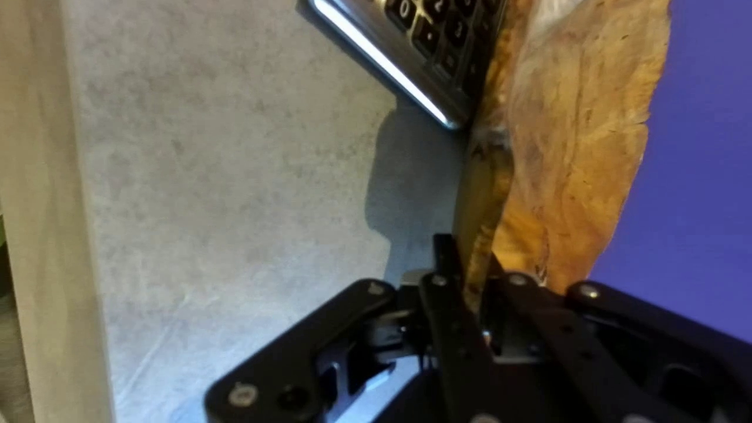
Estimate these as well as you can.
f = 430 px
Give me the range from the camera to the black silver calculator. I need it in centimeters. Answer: 16.7 centimetres
